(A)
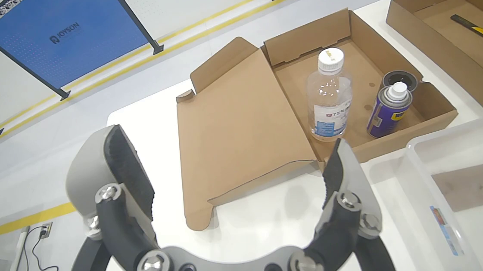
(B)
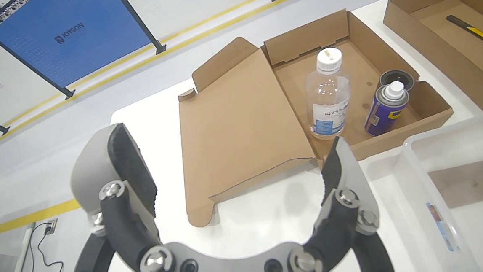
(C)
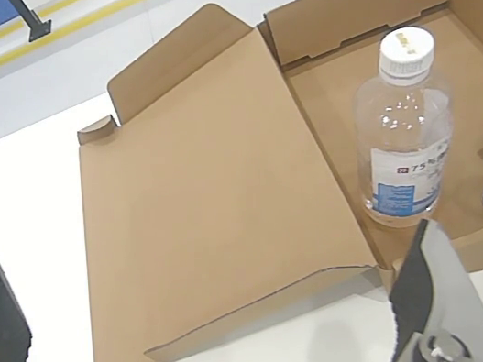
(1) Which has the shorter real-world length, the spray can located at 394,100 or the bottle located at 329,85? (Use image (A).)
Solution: spray can
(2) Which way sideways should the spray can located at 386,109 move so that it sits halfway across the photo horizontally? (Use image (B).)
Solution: left
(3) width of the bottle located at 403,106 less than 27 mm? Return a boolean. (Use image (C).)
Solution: False
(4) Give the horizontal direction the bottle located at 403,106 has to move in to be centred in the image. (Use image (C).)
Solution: left
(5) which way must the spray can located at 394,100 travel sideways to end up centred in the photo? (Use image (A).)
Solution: left
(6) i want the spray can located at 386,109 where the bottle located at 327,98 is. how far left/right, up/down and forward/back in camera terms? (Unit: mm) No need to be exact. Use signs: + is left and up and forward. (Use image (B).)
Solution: [93, 14, -6]
